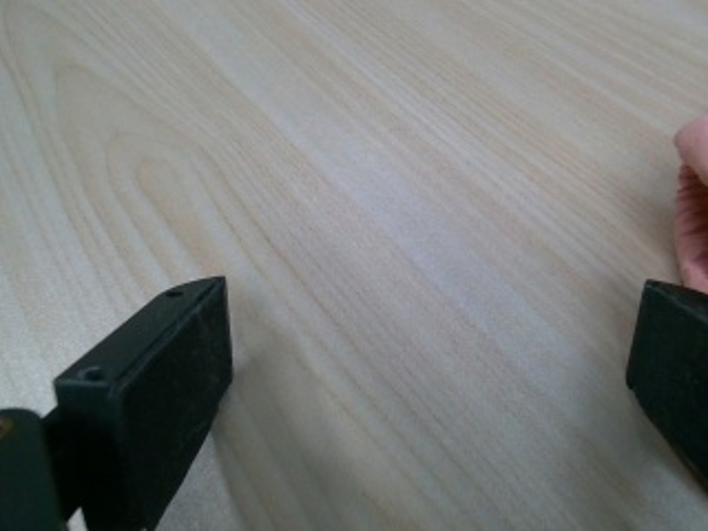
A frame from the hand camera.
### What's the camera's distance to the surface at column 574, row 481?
3.5 in

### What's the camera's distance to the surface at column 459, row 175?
4.9 in

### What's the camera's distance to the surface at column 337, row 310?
4.3 in

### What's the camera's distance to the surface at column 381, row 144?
5.2 in

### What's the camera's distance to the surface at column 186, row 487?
3.7 in

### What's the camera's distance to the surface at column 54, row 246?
4.8 in

